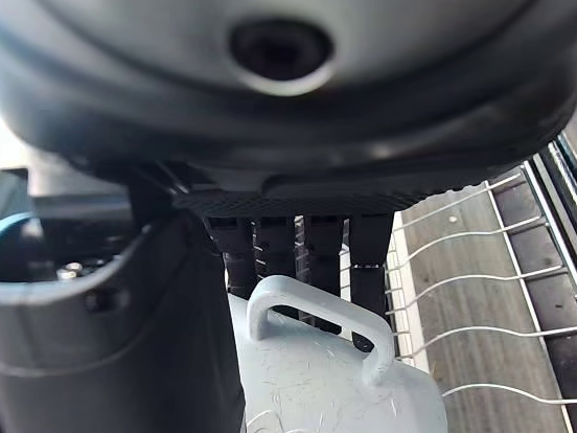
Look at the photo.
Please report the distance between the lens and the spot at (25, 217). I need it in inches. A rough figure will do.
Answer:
2 in
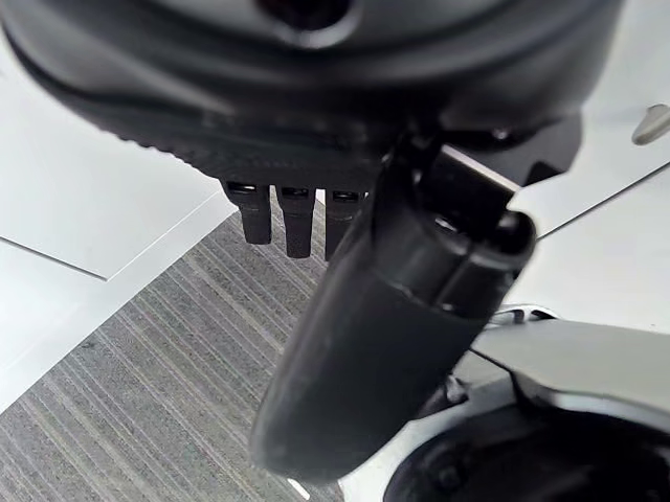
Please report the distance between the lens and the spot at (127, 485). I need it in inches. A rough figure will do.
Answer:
22 in
